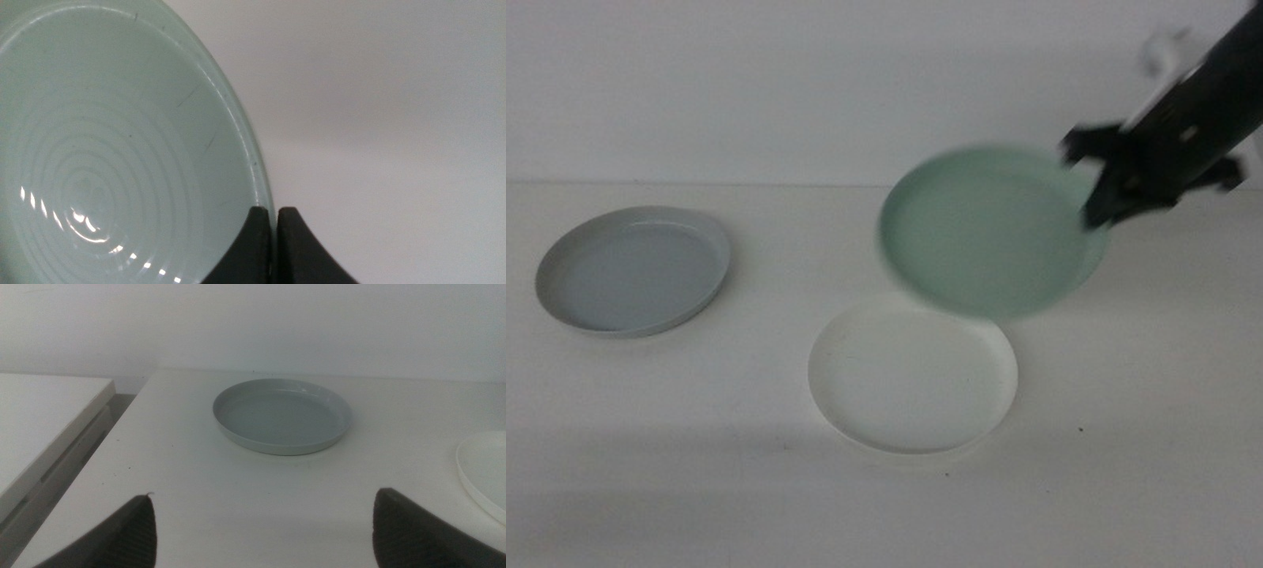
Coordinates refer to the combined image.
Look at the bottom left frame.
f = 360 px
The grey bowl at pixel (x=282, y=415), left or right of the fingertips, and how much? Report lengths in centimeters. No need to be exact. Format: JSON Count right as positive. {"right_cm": 4}
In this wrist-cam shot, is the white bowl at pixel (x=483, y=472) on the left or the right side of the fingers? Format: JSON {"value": "right"}
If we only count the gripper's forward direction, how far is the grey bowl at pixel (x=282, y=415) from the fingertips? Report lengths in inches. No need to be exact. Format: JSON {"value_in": 14}
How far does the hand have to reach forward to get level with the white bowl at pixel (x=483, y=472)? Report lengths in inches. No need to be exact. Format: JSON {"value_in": 10}
